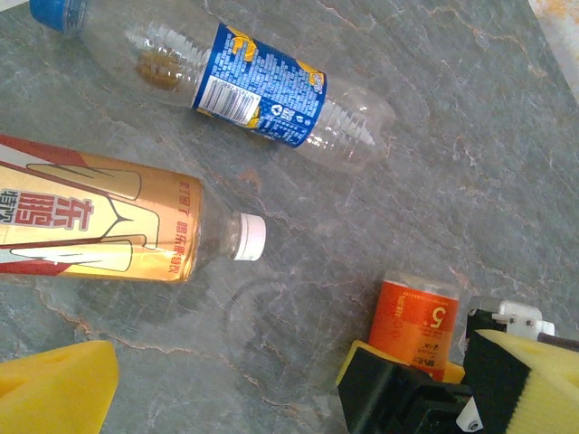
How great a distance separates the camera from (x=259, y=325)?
267mm

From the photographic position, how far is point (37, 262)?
0.537 ft

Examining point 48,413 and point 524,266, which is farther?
point 524,266

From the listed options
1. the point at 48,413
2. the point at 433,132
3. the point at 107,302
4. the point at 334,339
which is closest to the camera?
the point at 48,413

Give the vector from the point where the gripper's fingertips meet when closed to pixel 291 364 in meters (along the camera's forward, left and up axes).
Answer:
(0.182, -0.004, -0.080)

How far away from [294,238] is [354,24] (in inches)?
8.03

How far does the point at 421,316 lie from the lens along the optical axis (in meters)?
0.262

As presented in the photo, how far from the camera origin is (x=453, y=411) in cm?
20.0

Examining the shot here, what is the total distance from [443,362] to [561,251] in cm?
27.4

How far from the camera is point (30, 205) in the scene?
0.160 meters

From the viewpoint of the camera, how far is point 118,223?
0.573 ft

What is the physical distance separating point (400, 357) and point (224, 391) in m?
0.131

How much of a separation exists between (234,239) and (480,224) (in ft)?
0.927

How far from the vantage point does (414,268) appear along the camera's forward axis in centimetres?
33.1

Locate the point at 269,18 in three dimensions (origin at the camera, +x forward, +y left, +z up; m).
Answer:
(0.288, 0.013, 0.163)

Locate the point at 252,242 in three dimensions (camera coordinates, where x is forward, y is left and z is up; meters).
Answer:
(0.220, 0.020, -0.015)

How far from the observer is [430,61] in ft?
1.176

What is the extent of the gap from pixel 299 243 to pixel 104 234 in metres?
0.151

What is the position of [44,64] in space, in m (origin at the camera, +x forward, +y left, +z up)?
(0.222, 0.152, 0.097)

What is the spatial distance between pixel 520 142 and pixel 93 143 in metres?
0.437

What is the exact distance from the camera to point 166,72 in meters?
0.209

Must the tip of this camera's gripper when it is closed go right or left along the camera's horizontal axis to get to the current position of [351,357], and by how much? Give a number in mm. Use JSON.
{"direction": "right", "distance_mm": 49}

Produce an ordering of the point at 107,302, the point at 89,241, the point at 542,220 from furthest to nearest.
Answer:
1. the point at 542,220
2. the point at 107,302
3. the point at 89,241

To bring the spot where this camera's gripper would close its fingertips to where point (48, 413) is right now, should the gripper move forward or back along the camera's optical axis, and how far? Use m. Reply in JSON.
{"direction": "back", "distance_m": 0.023}

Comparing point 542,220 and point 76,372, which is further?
point 542,220

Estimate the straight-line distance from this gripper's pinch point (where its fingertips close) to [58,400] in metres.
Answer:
0.053

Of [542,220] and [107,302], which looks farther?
[542,220]
